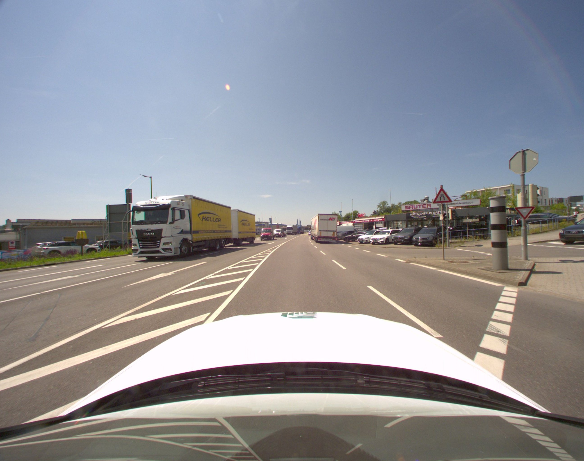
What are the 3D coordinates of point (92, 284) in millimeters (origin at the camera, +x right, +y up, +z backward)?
(-6569, -1779, -7064)

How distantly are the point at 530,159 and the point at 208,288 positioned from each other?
12.7 m

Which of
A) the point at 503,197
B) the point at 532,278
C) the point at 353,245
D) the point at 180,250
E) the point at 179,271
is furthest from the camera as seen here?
the point at 353,245

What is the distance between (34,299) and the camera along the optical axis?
558 centimetres

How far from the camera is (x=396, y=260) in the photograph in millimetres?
11857

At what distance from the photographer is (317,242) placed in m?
31.1

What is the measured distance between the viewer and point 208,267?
978cm

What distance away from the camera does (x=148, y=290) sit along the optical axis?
6.03 meters

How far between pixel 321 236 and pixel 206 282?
22.3 m

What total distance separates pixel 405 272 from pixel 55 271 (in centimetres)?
1682

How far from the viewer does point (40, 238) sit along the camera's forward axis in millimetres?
26793

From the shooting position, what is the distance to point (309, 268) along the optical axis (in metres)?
9.37

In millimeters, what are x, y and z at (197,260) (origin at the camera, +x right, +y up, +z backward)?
(-5691, -1784, -12595)

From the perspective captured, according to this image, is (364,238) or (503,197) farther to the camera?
(364,238)

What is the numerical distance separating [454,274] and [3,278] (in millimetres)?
18921

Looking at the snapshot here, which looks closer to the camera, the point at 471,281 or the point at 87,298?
the point at 87,298

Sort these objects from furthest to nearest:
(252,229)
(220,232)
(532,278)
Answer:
(252,229) > (220,232) > (532,278)

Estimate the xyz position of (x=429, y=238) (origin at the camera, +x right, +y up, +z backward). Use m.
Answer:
(11.61, -0.81, -19.00)

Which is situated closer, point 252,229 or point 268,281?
point 268,281

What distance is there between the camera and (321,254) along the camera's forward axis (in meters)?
15.0

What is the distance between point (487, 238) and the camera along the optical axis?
19071mm

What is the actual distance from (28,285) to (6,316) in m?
4.79

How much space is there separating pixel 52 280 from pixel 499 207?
16.4 meters
